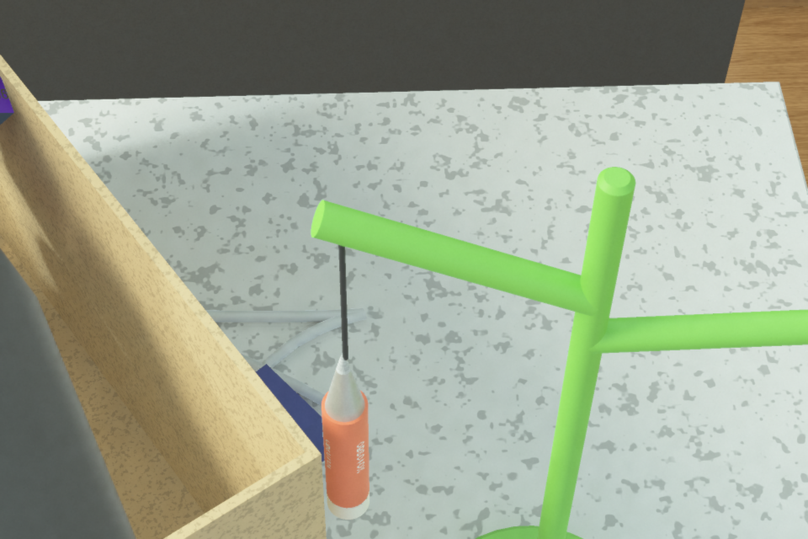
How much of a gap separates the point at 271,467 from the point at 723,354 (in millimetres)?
343

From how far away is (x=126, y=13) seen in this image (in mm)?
1146

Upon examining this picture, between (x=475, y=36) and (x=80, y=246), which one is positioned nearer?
(x=80, y=246)

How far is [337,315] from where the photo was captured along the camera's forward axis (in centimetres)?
91.4

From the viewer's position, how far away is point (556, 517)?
68.6 centimetres

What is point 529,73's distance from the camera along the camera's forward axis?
1215mm

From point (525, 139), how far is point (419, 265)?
0.476 metres

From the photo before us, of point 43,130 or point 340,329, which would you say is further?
point 340,329

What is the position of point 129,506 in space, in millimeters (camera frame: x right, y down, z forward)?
(-148, 128, 839)

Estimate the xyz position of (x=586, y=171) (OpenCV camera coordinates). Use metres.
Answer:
(0.116, -0.062, 0.992)

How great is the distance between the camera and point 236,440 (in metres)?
0.697

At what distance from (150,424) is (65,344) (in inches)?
3.62

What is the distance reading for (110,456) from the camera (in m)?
0.858

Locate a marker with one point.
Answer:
[346,445]

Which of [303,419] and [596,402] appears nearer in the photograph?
[303,419]

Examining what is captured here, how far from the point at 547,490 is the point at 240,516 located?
0.474 feet

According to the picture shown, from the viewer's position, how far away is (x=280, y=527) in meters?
0.632

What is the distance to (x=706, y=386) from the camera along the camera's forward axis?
89.4cm
